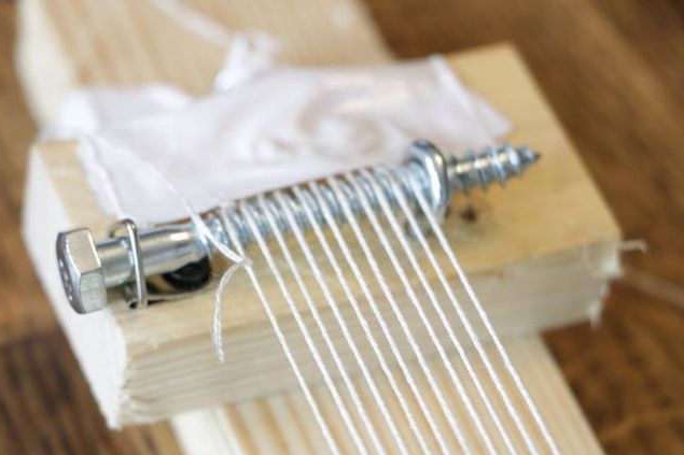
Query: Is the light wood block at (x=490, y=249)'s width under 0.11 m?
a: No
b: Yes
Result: b
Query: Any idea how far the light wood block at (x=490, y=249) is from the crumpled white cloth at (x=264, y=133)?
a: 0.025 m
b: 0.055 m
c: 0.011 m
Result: b
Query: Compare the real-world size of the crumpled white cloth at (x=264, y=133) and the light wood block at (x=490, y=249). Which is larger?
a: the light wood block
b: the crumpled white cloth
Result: a
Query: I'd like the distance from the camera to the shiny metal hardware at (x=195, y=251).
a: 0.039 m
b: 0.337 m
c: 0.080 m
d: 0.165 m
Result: b
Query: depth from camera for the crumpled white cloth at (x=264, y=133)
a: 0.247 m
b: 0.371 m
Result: b
